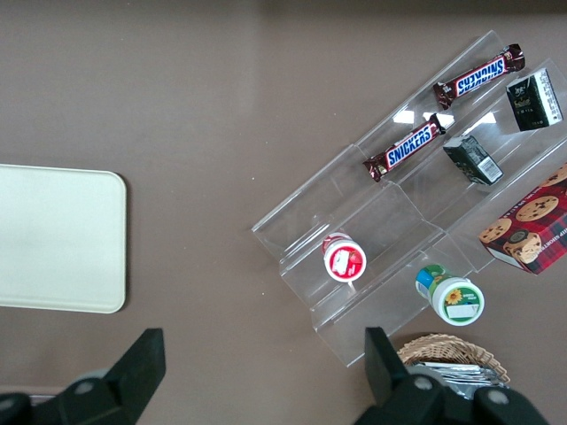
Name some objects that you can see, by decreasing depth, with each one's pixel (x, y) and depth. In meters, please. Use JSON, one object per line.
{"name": "clear plastic tray", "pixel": [424, 212], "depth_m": 0.597}
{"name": "wicker basket", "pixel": [445, 348], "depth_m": 0.593}
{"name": "chocolate candy bar", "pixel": [377, 166], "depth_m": 0.530}
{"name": "chocolate candy bar", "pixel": [465, 152], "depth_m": 0.482}
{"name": "white red round container", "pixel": [345, 259], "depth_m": 0.407}
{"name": "white green round container", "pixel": [459, 302], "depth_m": 0.378}

